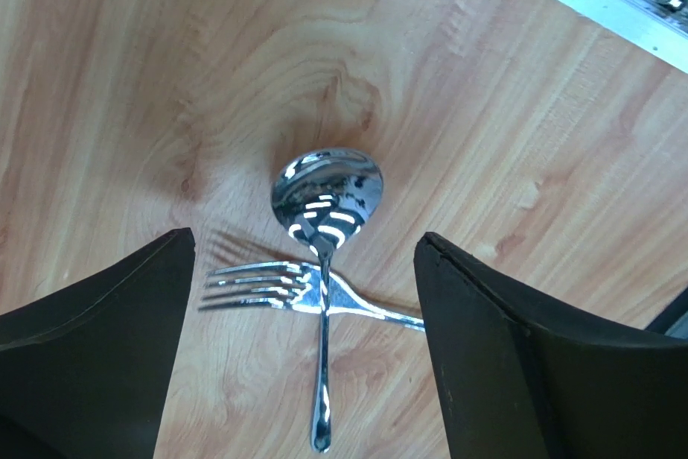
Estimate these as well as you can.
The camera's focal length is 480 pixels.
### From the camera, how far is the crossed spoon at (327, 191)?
Around 151 millimeters

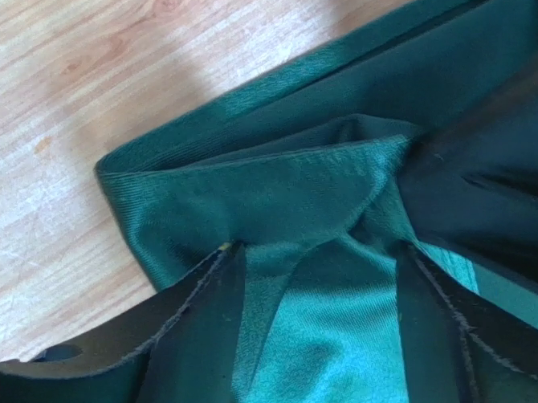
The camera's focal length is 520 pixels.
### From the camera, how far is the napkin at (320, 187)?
Around 139 millimeters

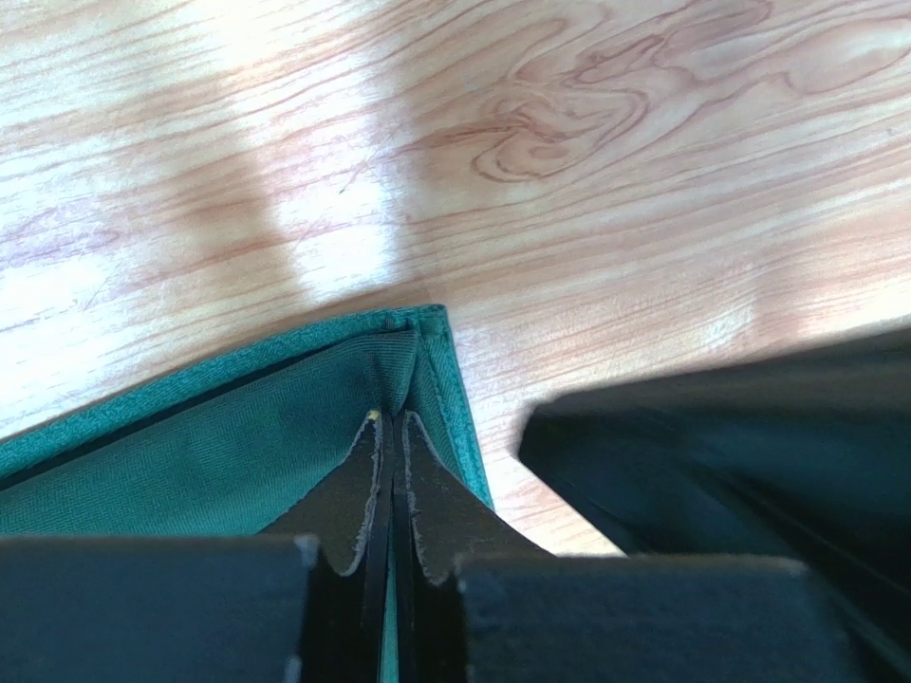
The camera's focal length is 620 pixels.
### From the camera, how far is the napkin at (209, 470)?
Around 150 millimeters

